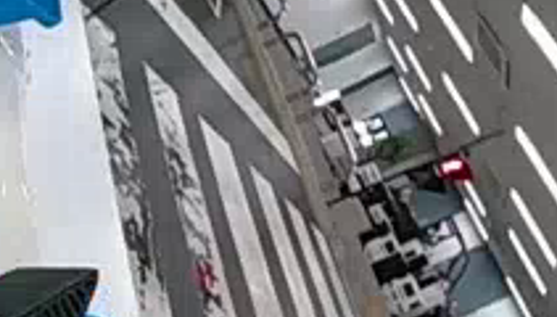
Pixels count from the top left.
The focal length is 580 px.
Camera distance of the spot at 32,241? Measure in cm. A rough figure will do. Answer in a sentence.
That's 53 centimeters.

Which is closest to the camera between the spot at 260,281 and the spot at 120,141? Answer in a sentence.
The spot at 120,141 is closer.

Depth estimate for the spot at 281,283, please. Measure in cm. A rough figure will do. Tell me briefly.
420 centimeters.

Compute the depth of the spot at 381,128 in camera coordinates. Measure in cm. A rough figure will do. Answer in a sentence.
It's 869 centimeters away.

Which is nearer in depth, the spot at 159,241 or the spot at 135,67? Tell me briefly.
The spot at 159,241, I think.

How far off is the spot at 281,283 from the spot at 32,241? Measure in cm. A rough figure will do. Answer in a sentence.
My estimate is 377 centimeters.

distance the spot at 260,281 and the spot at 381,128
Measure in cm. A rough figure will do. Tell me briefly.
Approximately 533 centimeters.

